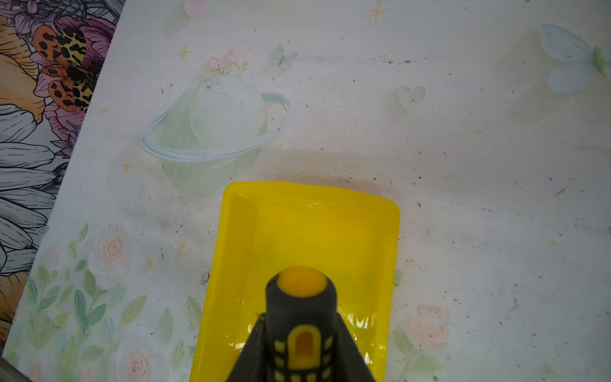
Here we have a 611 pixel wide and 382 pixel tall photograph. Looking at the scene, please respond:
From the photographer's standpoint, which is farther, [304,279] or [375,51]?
[375,51]

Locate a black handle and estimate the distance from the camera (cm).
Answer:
(301, 307), 6.7 cm

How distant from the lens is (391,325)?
9.28 inches

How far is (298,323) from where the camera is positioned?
67 millimetres

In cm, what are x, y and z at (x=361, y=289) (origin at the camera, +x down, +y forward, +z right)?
(9.7, 24.4, 7.0)

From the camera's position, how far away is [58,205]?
387 millimetres

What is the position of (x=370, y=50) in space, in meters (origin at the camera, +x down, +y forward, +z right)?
(-0.186, 0.287, 0.094)

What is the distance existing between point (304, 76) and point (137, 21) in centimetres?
36.5

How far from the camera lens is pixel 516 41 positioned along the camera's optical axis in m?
0.247

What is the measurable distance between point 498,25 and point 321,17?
0.716 ft

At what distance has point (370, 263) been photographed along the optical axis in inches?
9.66

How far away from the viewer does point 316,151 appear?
0.935 feet

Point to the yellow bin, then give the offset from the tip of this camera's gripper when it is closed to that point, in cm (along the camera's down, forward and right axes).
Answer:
(307, 231), offset (-1.1, 17.4, 1.0)

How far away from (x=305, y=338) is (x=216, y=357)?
0.779 ft

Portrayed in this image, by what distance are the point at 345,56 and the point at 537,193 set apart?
0.265 m

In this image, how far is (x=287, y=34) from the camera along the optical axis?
0.323 m

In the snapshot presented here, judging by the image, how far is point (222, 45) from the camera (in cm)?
35.0

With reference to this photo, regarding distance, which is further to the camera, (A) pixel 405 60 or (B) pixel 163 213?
(B) pixel 163 213

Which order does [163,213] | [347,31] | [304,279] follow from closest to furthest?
1. [304,279]
2. [347,31]
3. [163,213]
